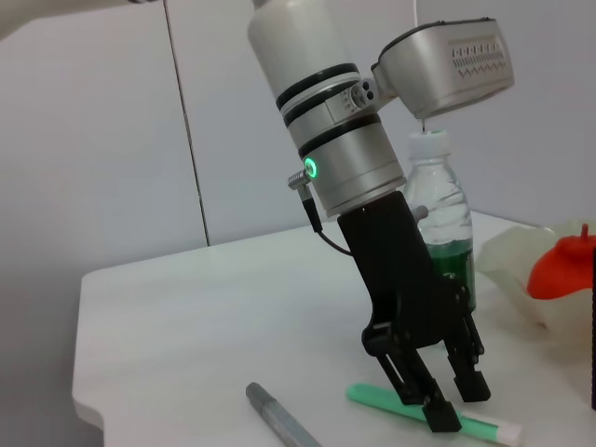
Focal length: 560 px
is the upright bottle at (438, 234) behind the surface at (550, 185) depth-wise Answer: No
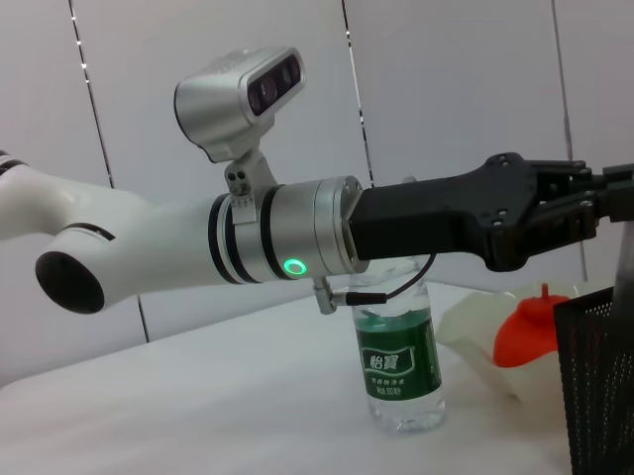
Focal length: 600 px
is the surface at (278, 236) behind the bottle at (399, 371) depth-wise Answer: No
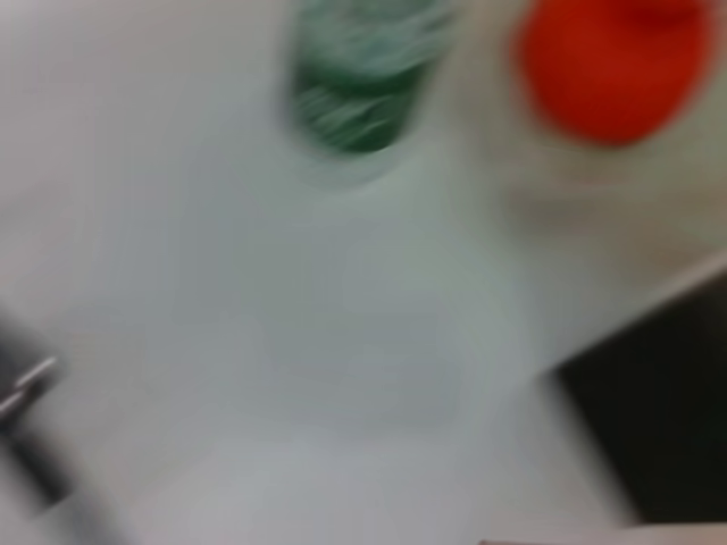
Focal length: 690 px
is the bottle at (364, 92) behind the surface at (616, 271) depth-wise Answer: No
